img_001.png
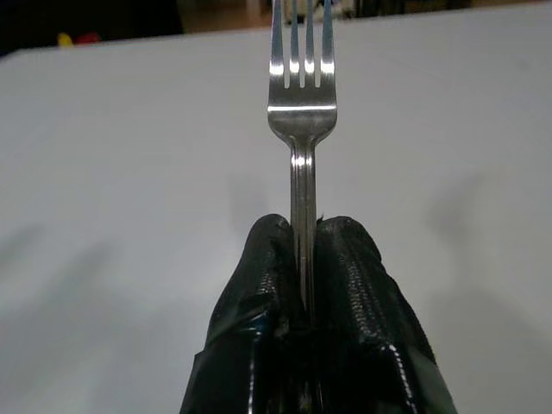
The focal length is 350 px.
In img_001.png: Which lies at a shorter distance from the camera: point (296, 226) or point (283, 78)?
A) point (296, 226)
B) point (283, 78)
A)
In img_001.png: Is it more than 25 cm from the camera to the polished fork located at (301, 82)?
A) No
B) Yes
A)
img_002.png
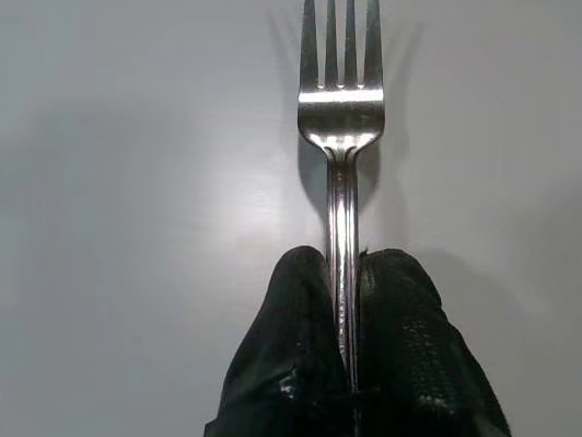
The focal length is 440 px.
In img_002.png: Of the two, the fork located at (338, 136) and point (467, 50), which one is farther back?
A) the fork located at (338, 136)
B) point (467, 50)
B)
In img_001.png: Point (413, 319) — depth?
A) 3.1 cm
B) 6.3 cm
B)
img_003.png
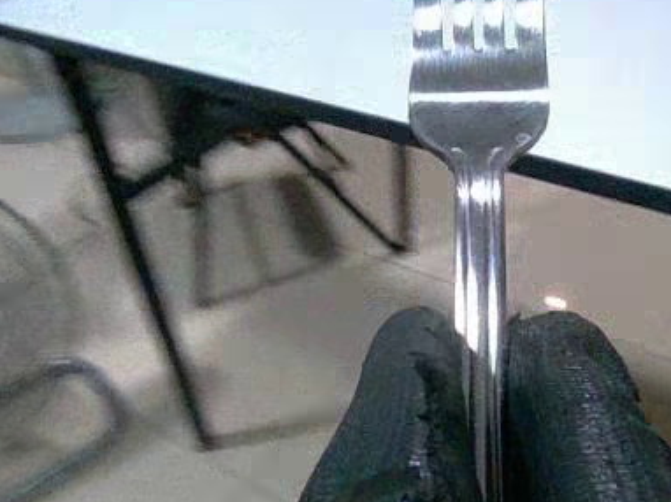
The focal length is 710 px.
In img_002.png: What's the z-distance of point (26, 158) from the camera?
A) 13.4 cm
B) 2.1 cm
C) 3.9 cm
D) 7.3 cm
A)
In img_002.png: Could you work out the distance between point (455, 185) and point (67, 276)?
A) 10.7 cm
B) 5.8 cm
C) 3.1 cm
A)
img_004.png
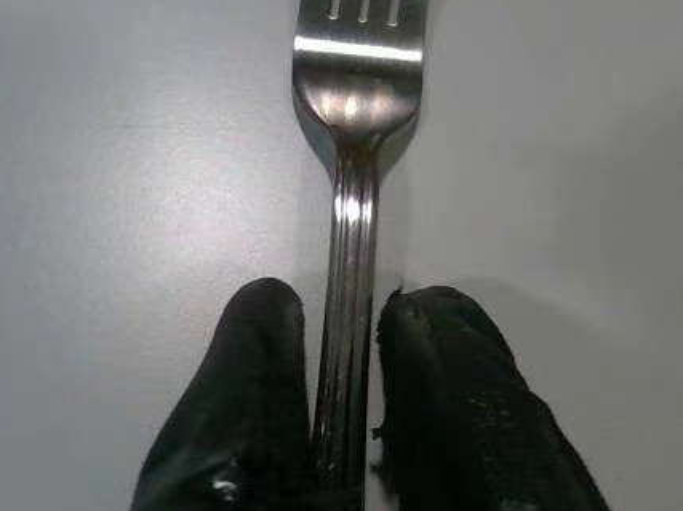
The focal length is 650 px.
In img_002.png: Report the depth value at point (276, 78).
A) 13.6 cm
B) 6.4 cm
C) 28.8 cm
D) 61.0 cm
A)
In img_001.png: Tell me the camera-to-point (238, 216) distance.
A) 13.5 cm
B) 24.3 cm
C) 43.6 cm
B)
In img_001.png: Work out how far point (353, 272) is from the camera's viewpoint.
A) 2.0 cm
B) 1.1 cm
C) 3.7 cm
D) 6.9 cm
D)
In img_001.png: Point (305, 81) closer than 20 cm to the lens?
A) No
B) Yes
B)
